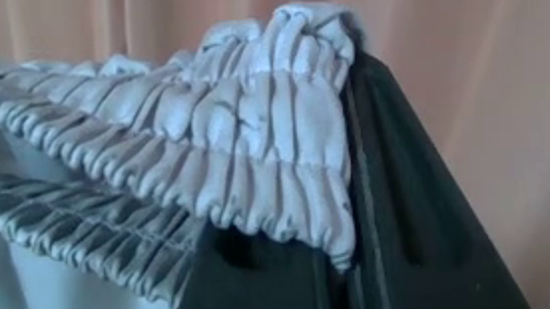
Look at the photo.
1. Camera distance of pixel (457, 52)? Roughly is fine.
29 inches
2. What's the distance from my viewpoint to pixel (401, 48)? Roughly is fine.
29 inches
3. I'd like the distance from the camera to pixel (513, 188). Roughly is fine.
31 inches
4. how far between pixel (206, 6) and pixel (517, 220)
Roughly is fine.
19 inches
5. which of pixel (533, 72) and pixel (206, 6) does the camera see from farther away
Pixel (206, 6)
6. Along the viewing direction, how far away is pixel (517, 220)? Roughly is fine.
32 inches
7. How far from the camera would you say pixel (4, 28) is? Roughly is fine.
40 inches
